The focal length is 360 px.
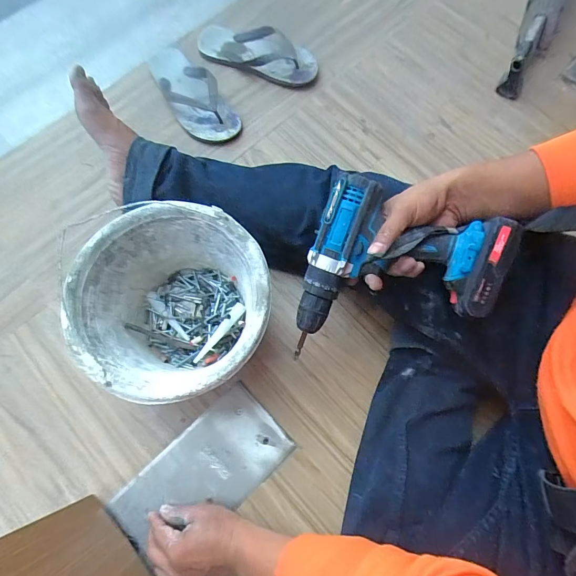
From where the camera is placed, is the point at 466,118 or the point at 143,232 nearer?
the point at 143,232

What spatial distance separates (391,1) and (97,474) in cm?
104.3

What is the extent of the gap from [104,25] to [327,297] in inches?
28.69

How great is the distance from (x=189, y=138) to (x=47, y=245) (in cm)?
31.7

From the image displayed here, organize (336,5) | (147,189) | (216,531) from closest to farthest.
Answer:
1. (216,531)
2. (147,189)
3. (336,5)

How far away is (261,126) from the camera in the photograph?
691 millimetres

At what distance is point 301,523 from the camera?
49.5 cm

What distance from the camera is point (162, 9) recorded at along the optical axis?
787mm

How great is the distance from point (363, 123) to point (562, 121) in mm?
379

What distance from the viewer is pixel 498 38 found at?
768mm

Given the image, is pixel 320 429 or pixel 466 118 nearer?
pixel 320 429

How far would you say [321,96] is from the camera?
0.71 meters

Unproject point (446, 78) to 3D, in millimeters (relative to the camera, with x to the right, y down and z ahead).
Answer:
(322, -425, 739)

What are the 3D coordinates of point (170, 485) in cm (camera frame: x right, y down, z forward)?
(-16.6, 28.0, 51.6)

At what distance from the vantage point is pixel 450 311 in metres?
0.45

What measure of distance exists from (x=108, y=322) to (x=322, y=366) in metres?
0.32

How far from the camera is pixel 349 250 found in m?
0.42

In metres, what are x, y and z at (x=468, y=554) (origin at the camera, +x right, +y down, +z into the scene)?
(0.180, 0.267, 0.365)

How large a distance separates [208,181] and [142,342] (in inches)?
10.53

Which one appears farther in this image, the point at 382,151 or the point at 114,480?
the point at 382,151

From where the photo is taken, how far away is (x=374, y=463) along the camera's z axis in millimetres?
471

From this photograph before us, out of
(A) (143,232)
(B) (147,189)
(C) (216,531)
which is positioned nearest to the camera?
(C) (216,531)

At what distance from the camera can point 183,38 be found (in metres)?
0.73
